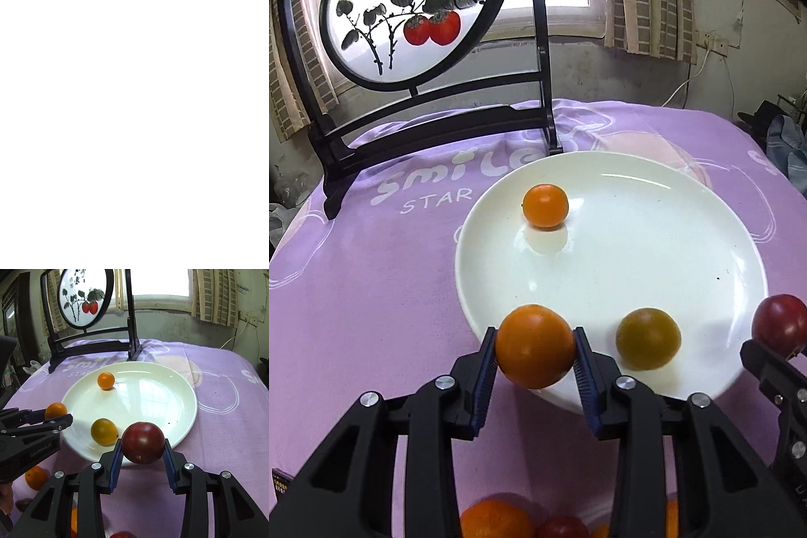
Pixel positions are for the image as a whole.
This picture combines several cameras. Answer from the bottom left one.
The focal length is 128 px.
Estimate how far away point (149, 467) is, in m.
0.165
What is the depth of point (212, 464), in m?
0.156
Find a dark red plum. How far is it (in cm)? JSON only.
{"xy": [143, 443], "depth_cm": 9.7}
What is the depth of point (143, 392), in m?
0.261
